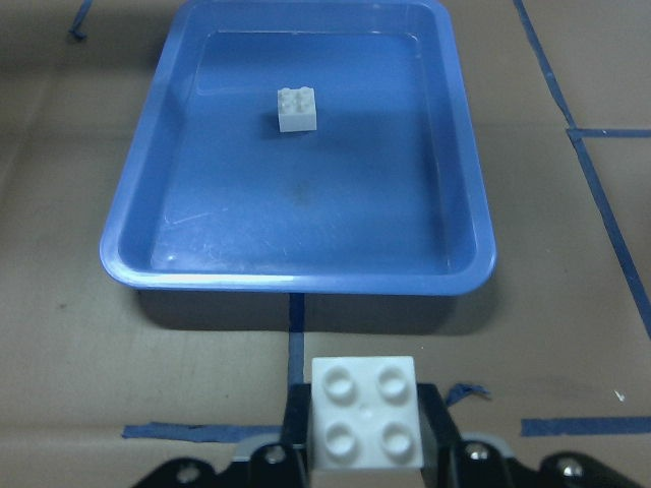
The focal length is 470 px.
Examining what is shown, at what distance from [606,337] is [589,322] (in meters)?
0.013

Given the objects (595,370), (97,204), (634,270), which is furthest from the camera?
(97,204)

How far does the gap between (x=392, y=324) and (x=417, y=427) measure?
7.42 inches

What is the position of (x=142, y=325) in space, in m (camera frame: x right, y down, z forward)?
(-0.124, 0.055, 0.317)

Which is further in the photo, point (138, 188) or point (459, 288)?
point (138, 188)

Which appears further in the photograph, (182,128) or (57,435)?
(182,128)

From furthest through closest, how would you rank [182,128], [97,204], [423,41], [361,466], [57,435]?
[423,41]
[182,128]
[97,204]
[57,435]
[361,466]

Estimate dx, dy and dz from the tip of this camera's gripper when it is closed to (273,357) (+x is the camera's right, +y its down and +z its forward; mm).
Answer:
(-47, 15, 145)

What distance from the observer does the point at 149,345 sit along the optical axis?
1.017 ft

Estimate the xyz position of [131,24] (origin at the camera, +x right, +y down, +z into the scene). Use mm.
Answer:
(-208, -233, 502)

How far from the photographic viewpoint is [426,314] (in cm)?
32.1

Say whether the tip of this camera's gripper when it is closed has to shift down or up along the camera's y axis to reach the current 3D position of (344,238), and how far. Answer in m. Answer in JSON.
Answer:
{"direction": "up", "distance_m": 0.062}

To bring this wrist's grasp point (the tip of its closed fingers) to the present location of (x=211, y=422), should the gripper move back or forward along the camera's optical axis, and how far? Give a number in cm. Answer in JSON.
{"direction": "forward", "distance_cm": 12.4}

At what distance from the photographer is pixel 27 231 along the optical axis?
0.360 meters

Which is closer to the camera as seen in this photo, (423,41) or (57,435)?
(57,435)

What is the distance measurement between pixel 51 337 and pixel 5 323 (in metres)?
0.036

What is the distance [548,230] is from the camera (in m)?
0.358

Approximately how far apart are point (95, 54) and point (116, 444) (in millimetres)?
384

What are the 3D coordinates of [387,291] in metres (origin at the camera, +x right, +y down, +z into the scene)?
(0.037, 0.029, 0.293)

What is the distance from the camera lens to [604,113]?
42.7 centimetres

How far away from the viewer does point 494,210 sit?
0.368m

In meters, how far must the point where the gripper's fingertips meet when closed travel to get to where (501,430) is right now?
0.161

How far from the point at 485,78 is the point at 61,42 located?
0.431m

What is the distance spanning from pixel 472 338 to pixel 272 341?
0.132 metres

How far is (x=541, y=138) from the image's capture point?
41.0 centimetres

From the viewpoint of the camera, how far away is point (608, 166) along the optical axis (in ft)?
1.289

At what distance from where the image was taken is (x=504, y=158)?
15.68 inches
